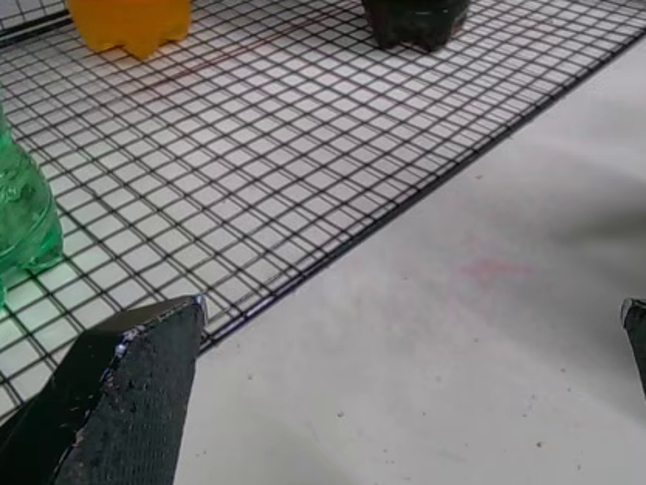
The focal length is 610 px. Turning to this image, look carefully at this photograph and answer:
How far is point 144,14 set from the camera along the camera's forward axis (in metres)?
0.31

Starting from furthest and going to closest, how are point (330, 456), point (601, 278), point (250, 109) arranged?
1. point (250, 109)
2. point (601, 278)
3. point (330, 456)

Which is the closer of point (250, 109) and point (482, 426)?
point (482, 426)

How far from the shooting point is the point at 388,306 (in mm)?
194

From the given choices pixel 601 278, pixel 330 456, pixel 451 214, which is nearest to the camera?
pixel 330 456

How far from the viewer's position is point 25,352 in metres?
0.19

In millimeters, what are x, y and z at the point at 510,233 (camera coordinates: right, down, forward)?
(67, -3, 217)

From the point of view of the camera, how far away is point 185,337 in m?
0.09

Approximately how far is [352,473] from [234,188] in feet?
0.42

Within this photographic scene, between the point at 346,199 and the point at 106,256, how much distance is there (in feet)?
0.29

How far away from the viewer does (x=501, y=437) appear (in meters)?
0.16

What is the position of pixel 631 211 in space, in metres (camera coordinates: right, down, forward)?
(0.115, -0.012, 0.222)

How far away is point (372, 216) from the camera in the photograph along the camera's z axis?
228mm

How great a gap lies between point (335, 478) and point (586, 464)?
64mm

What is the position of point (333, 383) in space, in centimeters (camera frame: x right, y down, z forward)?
(0.3, 4.0, 17.3)

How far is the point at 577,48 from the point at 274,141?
0.17 m

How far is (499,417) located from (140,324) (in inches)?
4.50

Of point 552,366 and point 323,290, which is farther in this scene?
point 323,290

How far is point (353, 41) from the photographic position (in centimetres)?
33.6

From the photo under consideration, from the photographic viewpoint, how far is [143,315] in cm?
8.7

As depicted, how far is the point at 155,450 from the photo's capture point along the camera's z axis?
0.08m

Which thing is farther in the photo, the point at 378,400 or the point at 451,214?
the point at 451,214

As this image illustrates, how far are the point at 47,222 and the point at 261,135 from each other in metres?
0.10
